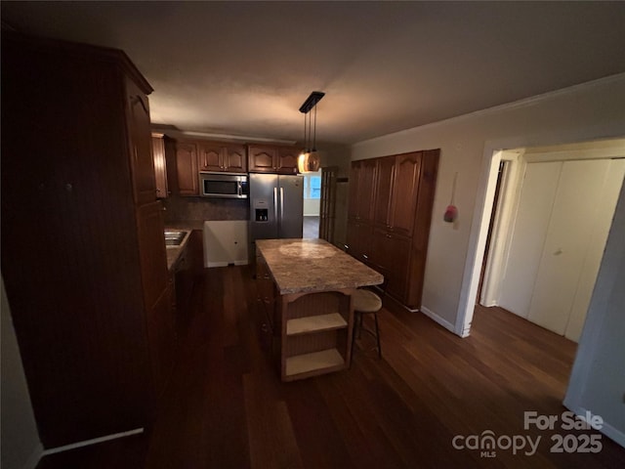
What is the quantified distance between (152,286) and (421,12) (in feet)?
6.63

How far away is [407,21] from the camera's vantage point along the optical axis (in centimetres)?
108

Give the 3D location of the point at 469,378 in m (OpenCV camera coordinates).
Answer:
(1.36, 1.25, 2.08)

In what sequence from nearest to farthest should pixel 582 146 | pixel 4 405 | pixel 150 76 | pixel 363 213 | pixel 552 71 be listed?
pixel 4 405, pixel 552 71, pixel 150 76, pixel 582 146, pixel 363 213

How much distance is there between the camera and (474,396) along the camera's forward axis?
6.26ft

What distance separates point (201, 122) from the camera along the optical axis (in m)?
3.21

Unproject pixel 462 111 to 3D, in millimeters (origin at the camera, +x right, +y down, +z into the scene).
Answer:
(1475, -1206, 2367)

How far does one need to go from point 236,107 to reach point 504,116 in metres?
2.51

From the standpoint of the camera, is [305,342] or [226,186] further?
[226,186]

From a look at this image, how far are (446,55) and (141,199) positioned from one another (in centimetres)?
192

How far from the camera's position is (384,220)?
343 cm

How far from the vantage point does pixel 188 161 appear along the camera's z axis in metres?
3.84

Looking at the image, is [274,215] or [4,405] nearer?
[4,405]

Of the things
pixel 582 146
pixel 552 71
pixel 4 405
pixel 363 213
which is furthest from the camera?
pixel 363 213

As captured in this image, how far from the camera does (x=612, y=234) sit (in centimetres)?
154

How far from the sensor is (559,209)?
270 centimetres

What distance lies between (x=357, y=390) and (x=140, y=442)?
1488 mm

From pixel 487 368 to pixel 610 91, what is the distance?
89.0 inches

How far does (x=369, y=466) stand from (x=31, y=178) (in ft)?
7.60

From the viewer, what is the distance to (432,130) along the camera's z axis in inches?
113

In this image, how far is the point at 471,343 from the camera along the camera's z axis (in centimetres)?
255

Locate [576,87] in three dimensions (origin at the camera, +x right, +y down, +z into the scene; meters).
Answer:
(1.82, -1.01, 1.66)
